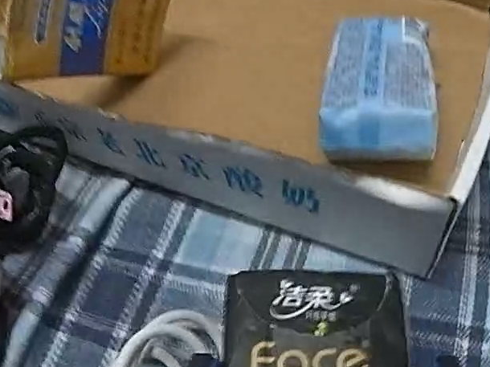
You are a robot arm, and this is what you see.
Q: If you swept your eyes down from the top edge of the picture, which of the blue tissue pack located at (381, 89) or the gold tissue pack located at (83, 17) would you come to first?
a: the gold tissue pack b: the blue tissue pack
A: a
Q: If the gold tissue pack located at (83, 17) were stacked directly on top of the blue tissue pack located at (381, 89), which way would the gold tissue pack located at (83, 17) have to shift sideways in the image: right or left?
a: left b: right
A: b
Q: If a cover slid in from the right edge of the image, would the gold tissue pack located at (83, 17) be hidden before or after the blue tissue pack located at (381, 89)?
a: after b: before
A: a
